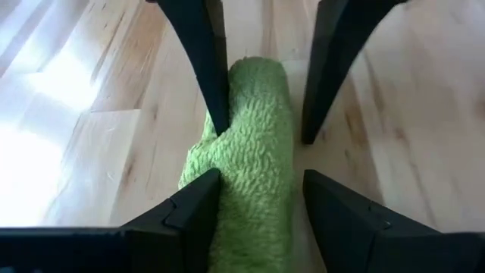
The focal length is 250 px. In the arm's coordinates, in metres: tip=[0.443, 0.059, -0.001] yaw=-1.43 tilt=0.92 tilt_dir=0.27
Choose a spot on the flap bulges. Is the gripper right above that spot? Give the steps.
Flap bulges: pixel (247, 179)
Spot straight below the gripper: (267, 181)
Offset right in the image ~ -0.007 m
Offset up in the image ~ -0.004 m
Image right, in the arm's axes = (cos(yaw), sin(yaw)) = (cos(-1.43), sin(-1.43)) = (0.140, -0.990)
Image up, in the arm's axes = (-sin(yaw), cos(yaw)) = (0.990, 0.140)
Move = offset right * image right + offset up * image up = -0.007 * (0.140, -0.990) + (-0.004) * (0.990, 0.140) = (-0.005, 0.006) m
New position = tip + move = (0.443, 0.059) + (-0.005, 0.006) = (0.438, 0.065) m
Length of the move = sqrt((-0.005)**2 + 0.006**2) = 0.008 m
Lined up (within 0.02 m)? 0.008 < 0.02, so yes
